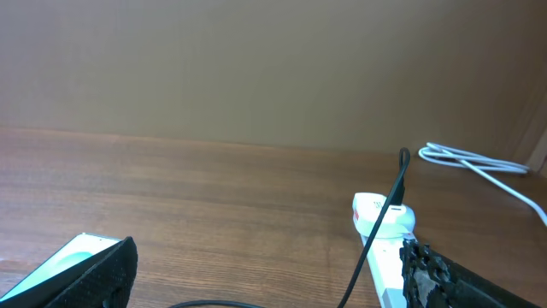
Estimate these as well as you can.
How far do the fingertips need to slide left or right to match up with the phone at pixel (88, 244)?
Left by 22.2 centimetres.
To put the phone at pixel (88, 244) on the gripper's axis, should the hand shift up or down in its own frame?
Down.
